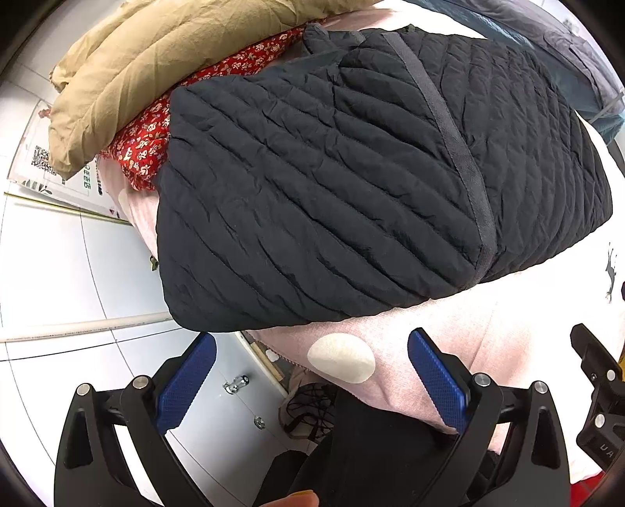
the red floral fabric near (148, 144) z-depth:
19 cm
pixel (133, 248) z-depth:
58 cm
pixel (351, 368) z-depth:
21 cm
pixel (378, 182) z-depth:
14 cm
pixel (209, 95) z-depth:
16 cm
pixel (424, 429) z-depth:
19 cm
